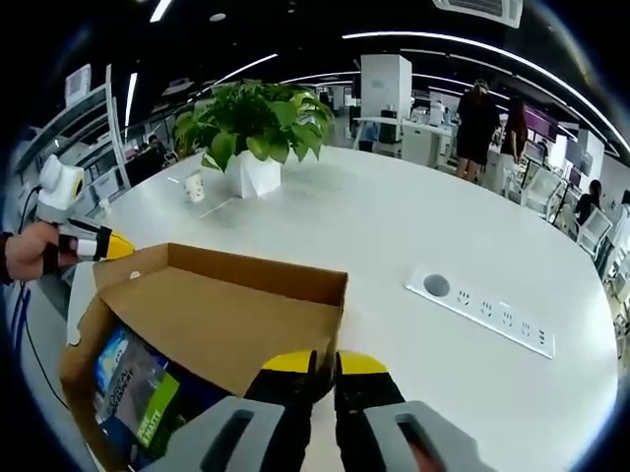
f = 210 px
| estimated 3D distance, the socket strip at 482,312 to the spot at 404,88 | 221.0 in |
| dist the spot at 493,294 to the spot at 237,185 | 22.6 in |
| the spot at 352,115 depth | 177.4 in |
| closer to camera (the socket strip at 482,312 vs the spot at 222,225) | the socket strip at 482,312 |
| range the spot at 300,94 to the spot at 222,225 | 12.8 in |
